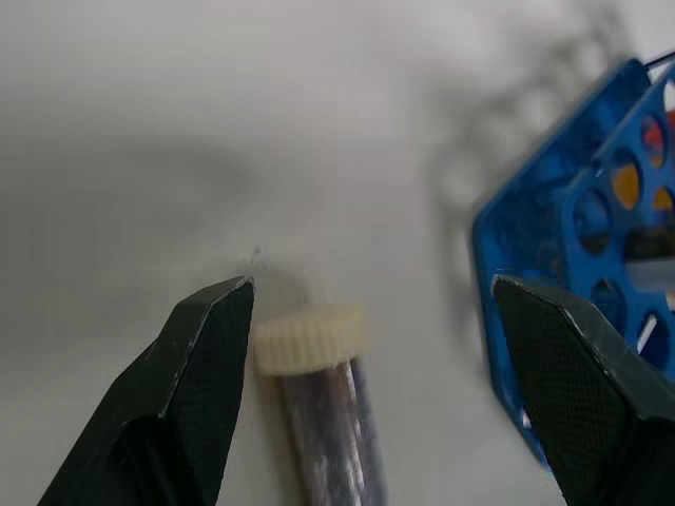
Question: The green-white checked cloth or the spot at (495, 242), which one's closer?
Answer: Not visible.

